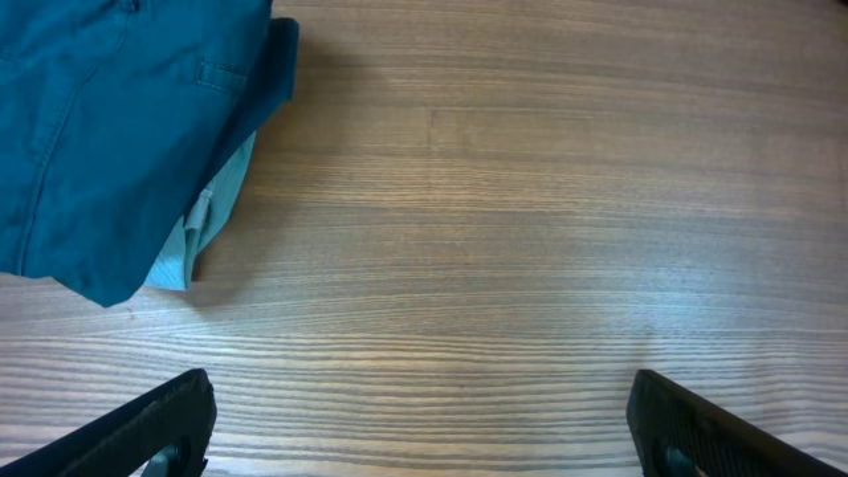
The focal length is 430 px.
Lining up the fingers on the cloth at pixel <146, 81> means moving them 15.7 cm left and 4.7 cm up.
Ignoring sideways offset, the cloth at pixel <146, 81> is ahead of the fingertips along the gripper's pointing direction by 18.5 cm.
